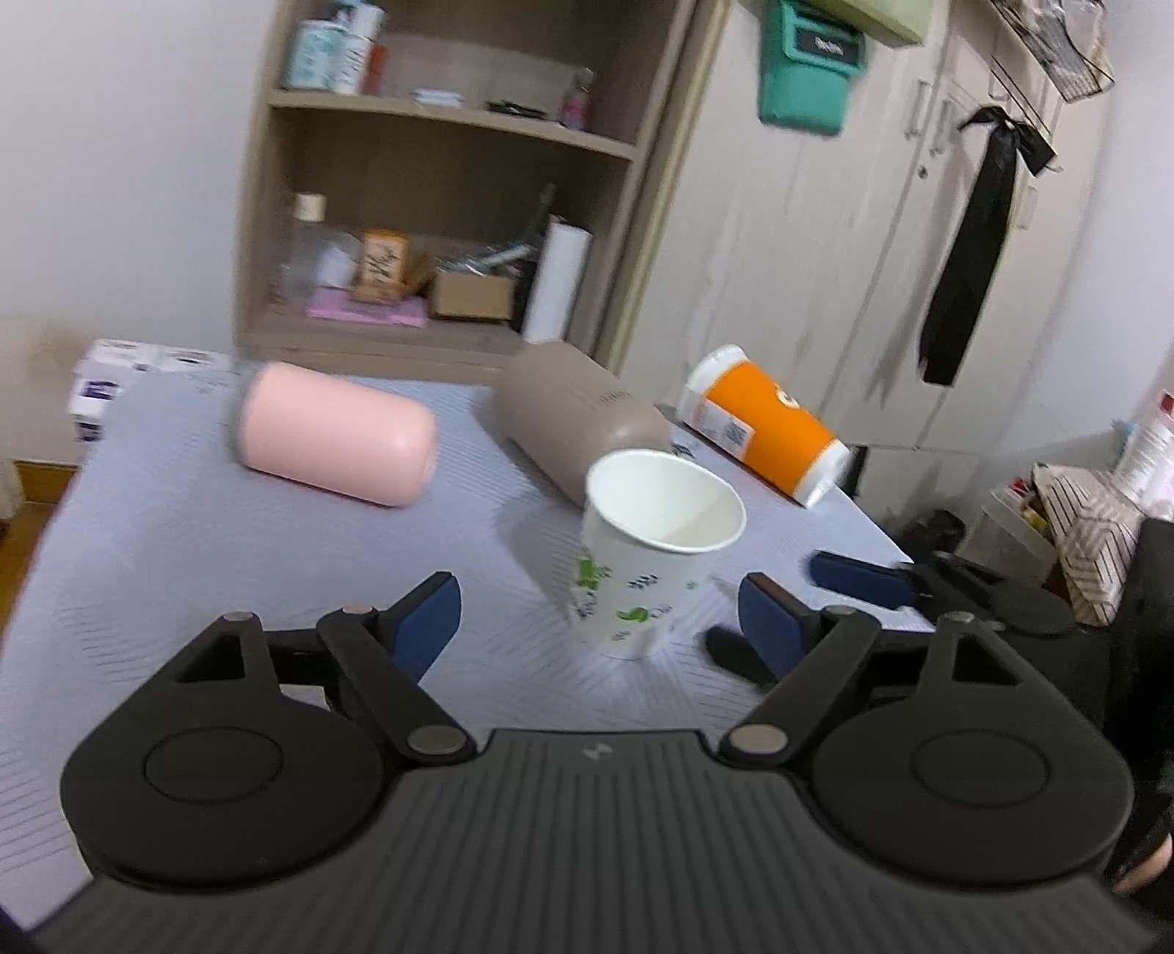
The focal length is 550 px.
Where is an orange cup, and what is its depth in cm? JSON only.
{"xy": [731, 402], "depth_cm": 43.3}
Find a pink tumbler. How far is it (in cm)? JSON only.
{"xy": [340, 435], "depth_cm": 26.0}
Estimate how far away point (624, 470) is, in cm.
24.6
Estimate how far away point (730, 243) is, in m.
0.66
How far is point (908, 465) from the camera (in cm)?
107.2
